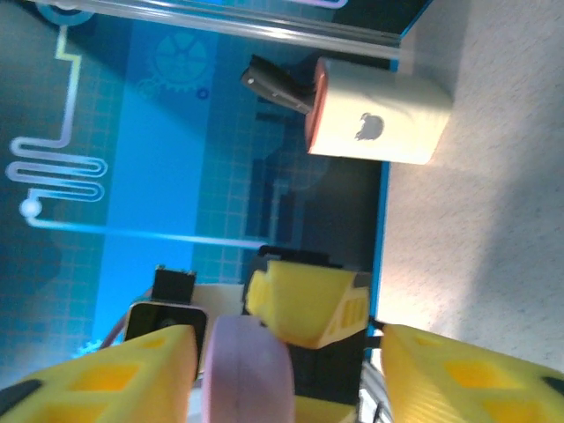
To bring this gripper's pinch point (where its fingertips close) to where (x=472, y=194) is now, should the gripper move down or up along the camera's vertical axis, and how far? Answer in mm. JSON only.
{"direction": "up", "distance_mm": 62}

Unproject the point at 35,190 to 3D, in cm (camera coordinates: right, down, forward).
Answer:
(-53.2, -5.2, 73.4)

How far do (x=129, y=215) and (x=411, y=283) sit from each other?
23.19 inches

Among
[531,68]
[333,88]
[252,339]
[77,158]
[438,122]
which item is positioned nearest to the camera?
[252,339]

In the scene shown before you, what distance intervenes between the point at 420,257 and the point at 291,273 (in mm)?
506

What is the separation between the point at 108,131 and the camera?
29.79 inches

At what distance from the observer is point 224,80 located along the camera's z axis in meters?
0.791

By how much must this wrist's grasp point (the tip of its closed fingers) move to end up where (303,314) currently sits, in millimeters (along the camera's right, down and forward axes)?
(5, -3, 18)

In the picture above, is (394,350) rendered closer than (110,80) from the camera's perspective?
Yes

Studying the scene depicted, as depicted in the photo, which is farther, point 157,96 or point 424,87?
point 157,96

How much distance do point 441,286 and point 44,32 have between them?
37.28 inches

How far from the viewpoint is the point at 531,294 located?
34.3 cm

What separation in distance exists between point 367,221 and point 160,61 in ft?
1.972

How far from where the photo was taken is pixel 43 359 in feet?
2.368

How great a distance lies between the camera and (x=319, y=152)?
0.572m

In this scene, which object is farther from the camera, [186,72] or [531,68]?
[186,72]

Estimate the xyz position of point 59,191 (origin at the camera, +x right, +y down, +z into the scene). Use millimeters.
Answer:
(-483, -51, 739)

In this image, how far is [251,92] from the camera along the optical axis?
796 millimetres

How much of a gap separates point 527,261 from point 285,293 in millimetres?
346

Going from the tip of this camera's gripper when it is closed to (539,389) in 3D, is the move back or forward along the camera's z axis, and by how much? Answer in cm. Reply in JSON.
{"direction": "back", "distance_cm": 3.4}

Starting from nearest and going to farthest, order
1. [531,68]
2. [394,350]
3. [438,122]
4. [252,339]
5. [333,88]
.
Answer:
1. [394,350]
2. [252,339]
3. [531,68]
4. [333,88]
5. [438,122]

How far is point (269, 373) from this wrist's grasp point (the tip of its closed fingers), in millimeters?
12

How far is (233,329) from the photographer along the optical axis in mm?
108

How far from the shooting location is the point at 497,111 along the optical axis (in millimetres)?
423

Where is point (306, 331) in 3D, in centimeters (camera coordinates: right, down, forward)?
(0.7, 3.6, 10.6)

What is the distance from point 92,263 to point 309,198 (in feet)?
1.625

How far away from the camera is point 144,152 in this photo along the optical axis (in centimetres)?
76.2
